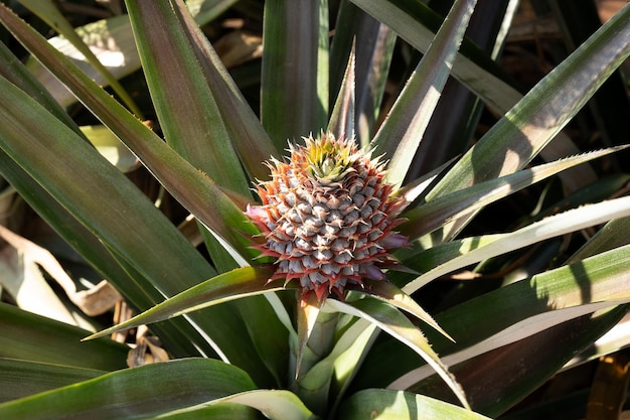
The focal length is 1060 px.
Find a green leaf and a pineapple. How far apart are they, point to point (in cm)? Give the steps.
Green leaf: pixel (485, 194), depth ≈ 64.9 cm
Pineapple: pixel (328, 216), depth ≈ 66.4 cm
Offset across the image ≈ 9.6 cm
Depth offset = 66.4 − 64.9 = 1.5 cm
Distance = √(offset across the image² + depth offset²) = √(9.6² + 1.5²) = 9.7 cm
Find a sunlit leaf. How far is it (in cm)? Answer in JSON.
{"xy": [204, 296], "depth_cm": 62.6}
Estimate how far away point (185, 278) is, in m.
0.753
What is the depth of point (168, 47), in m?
0.722
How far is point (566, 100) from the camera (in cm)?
72.4
